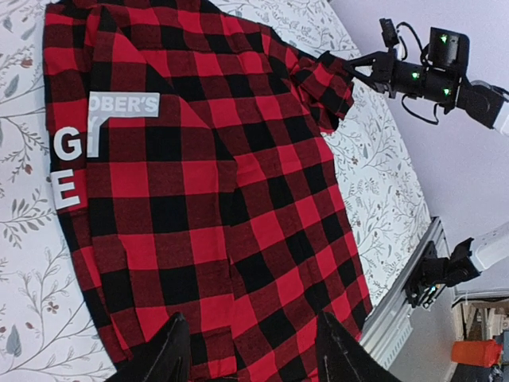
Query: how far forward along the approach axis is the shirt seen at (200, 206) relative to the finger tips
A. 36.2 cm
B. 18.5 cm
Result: B. 18.5 cm
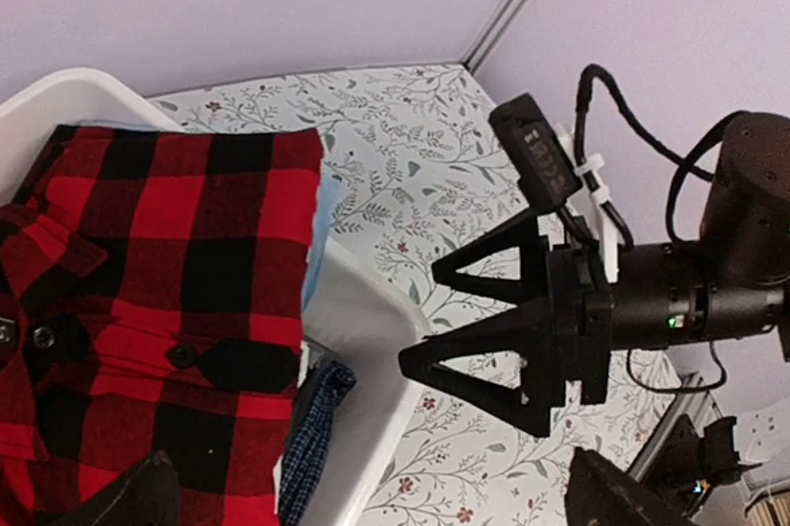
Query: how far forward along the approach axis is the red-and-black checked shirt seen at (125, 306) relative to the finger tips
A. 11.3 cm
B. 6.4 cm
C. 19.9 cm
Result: A. 11.3 cm
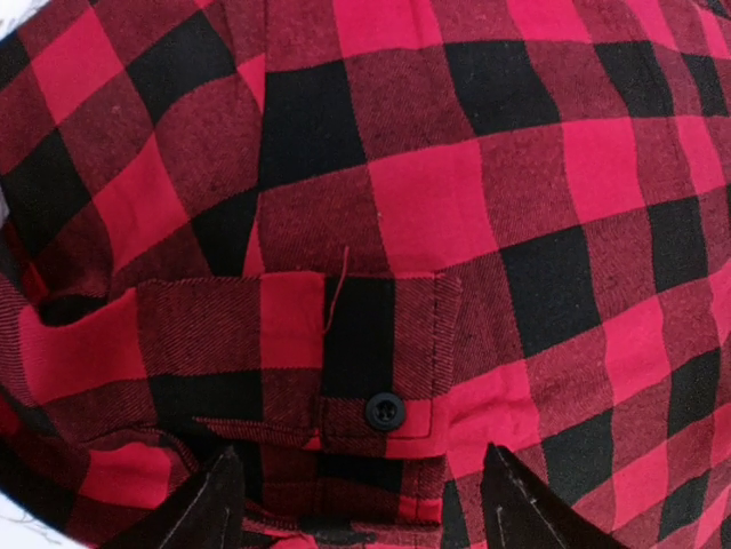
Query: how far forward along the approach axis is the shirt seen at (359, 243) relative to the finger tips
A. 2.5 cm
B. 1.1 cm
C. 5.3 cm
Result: C. 5.3 cm
